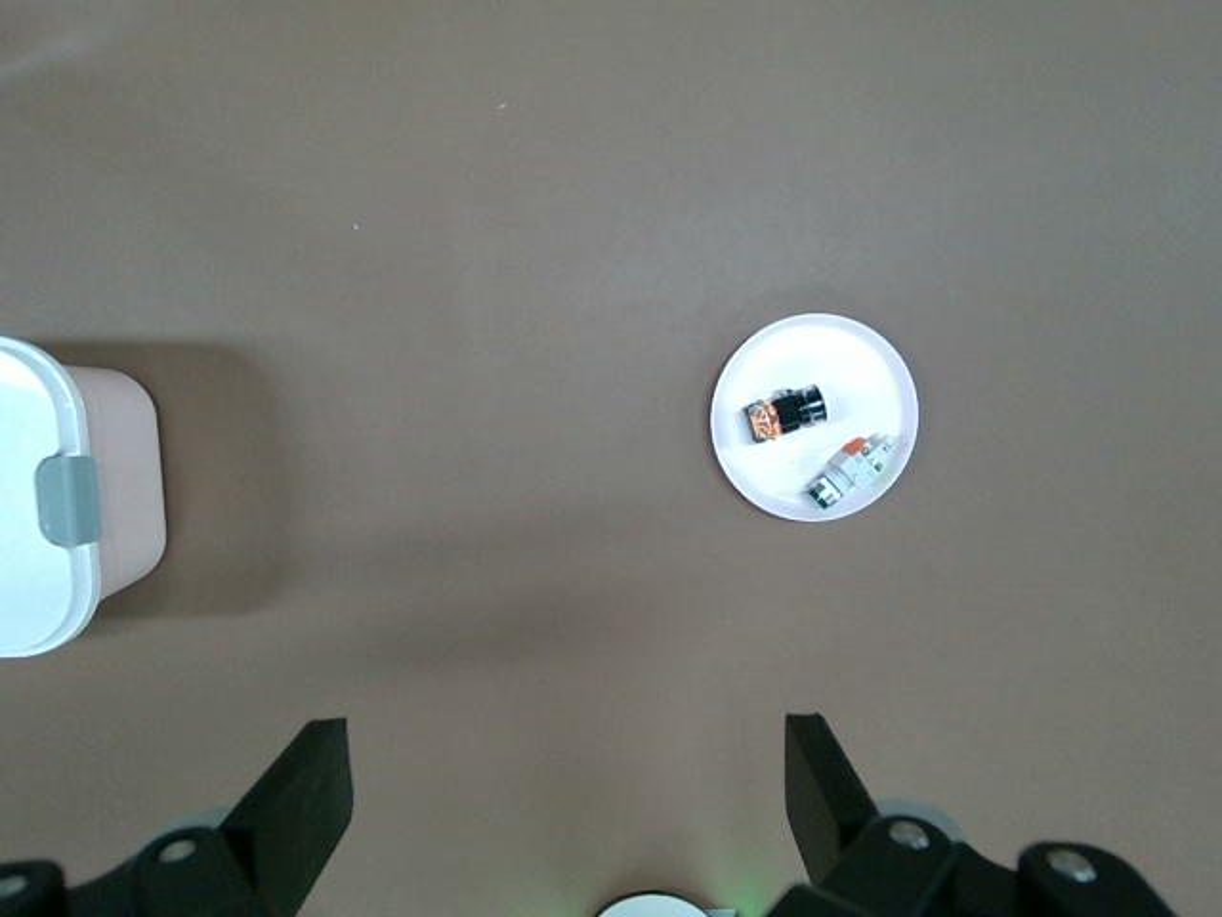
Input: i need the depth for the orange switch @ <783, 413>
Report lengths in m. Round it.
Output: That's 0.65 m.
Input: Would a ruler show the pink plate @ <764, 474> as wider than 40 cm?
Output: no
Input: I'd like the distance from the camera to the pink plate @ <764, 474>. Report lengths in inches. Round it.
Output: The camera is 27 in from the pink plate @ <764, 474>.
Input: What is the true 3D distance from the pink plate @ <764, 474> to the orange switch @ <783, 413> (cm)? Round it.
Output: It's about 6 cm.
